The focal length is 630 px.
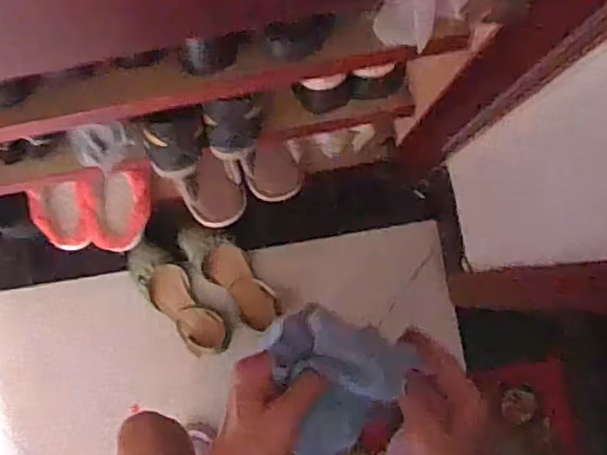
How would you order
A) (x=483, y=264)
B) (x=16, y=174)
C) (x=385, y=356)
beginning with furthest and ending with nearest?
1. (x=483, y=264)
2. (x=16, y=174)
3. (x=385, y=356)

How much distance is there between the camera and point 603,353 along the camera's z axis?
1.20 meters

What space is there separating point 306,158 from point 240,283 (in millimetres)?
259

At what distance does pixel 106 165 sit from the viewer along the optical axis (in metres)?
0.78

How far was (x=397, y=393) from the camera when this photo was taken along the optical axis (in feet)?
1.62

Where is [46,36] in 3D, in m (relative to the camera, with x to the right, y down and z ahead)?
(-0.217, -0.163, 0.507)

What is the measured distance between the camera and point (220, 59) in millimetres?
591

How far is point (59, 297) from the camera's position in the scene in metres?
1.27

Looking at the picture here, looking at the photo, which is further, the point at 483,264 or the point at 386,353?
the point at 483,264

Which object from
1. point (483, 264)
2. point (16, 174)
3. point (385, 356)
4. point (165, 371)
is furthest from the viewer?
point (165, 371)

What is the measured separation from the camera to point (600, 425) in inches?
47.32

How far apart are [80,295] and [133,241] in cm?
36.1

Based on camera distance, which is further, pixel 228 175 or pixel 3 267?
pixel 3 267

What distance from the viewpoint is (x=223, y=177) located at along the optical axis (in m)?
1.00

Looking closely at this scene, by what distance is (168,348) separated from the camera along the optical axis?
1.35 m

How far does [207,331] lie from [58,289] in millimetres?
377

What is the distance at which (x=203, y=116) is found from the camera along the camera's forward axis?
0.76 metres

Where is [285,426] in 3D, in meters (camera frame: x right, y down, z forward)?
(-0.014, 0.143, 0.450)

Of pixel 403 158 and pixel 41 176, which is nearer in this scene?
pixel 41 176

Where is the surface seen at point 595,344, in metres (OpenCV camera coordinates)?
(0.501, 0.207, 1.201)

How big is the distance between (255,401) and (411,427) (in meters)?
0.12

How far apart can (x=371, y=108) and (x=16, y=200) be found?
565 mm

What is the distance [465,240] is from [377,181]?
0.615 feet
